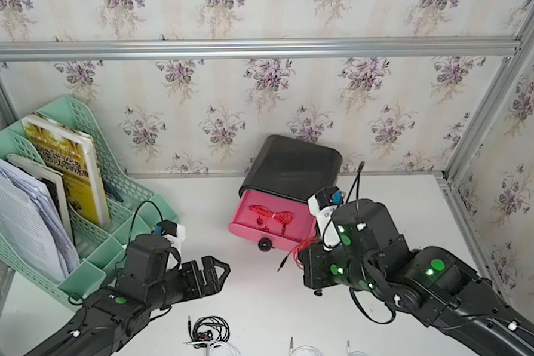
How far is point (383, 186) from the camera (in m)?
1.225
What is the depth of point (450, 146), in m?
1.206
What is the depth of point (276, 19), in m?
0.951
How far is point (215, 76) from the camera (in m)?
1.050
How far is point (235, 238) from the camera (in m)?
0.964
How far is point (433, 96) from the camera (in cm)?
109.0
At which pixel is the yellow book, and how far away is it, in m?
(71, 152), 0.933 m
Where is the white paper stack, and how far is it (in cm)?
(20, 203), 84.8 cm
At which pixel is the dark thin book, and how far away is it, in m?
(51, 179), 0.931 m
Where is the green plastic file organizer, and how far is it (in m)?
(132, 218), 1.027 m
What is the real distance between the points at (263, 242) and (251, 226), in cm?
5.1
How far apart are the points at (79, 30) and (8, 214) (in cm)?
42.8
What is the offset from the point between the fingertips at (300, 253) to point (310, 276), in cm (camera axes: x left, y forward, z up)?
0.3, -10.9, -2.5
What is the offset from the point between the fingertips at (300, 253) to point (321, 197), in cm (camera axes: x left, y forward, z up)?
-1.5, -10.0, 9.2
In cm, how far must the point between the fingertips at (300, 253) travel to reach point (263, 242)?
17.3
